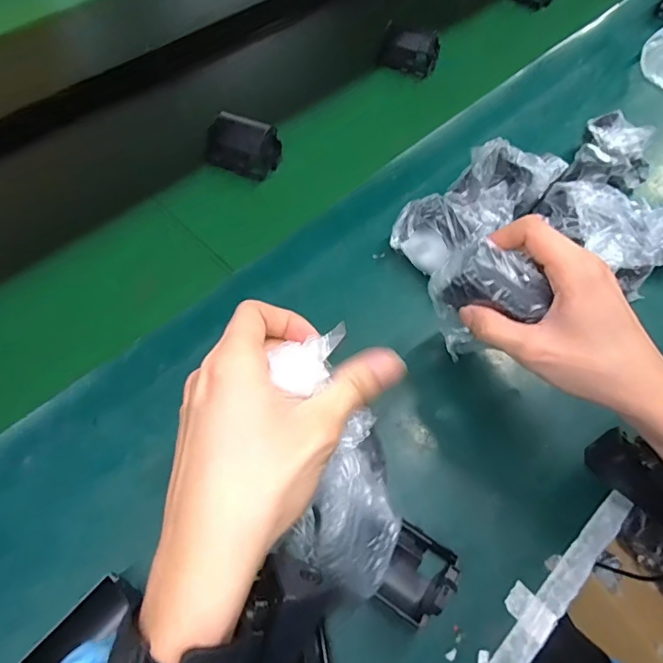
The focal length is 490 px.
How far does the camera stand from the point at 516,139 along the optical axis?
1.752 feet

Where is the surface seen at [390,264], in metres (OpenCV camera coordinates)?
(0.055, -0.063, 0.457)

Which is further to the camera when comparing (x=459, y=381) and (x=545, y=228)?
(x=459, y=381)

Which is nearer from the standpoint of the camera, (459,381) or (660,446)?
(660,446)

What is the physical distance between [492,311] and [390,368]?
10.5 cm

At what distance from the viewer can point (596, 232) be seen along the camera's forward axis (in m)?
0.407

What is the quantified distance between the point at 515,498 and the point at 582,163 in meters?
0.296

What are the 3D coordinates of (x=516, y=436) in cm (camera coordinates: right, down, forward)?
(14.7, 8.3, 38.9)

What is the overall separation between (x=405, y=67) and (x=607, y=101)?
0.830 ft

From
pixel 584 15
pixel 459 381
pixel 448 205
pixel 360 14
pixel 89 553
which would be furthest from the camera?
pixel 360 14

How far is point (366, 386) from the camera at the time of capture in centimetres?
25.0

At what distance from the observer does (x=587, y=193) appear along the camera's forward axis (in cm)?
42.0

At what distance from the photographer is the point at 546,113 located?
564 mm

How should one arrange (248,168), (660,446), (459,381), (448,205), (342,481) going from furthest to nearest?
(248,168) > (448,205) > (459,381) > (660,446) > (342,481)

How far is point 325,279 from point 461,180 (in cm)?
16.8

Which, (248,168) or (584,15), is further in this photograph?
(584,15)

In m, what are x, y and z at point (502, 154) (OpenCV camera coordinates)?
(0.151, -0.156, 0.430)

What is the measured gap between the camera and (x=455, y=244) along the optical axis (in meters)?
0.443

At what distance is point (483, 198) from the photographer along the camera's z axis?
0.450 metres

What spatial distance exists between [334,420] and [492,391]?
8.54 inches

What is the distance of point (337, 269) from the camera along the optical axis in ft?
1.486

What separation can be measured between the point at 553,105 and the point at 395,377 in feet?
1.575

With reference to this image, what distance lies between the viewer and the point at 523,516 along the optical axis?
35.5 cm
